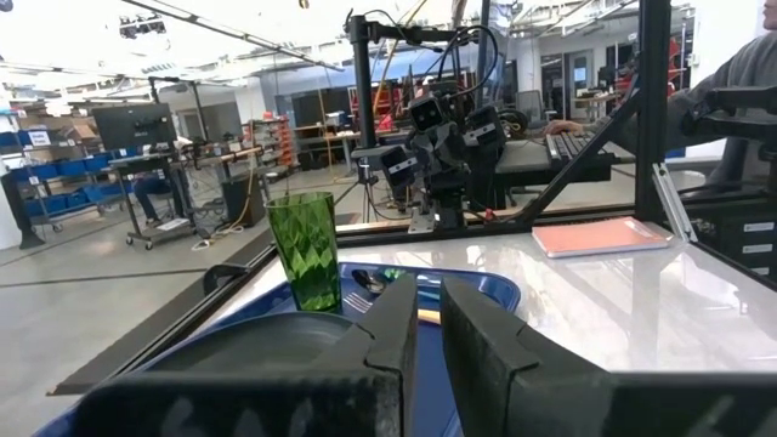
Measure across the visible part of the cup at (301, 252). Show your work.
True size ≈ 7.2 cm
Edges: (279, 255), (335, 250)
Size in pixels = √((335 - 279)² + (255 - 250)²) = 56 px
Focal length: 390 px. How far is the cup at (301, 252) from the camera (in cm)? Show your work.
Depth = focal length × true size / size in pixels = 390 × 7.2 / 56 = 50.1 cm
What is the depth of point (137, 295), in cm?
284.1
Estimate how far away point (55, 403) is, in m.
1.818
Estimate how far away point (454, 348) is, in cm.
8.5
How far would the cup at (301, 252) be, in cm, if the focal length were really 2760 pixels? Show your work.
Depth = focal length × true size / size in pixels = 2760 × 7.2 / 56 = 354.9 cm
